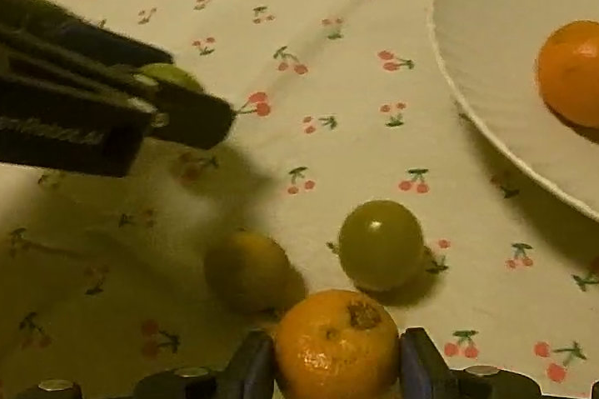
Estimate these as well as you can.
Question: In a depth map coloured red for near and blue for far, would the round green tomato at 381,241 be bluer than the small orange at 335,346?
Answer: yes

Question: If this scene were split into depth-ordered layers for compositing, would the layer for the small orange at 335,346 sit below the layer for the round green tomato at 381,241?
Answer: no

